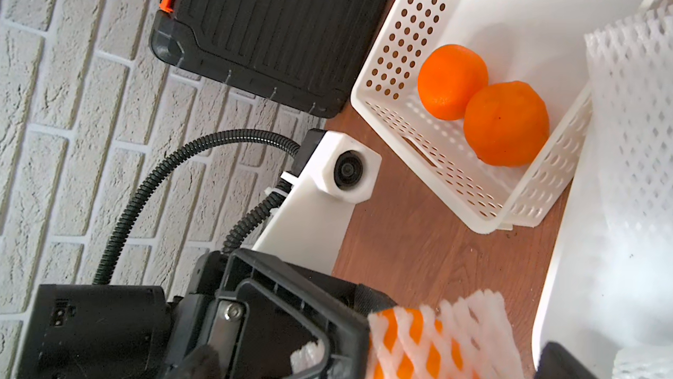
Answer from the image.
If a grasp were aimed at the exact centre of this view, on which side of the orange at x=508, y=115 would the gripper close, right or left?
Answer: left
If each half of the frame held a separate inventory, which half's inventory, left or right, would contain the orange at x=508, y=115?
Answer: right
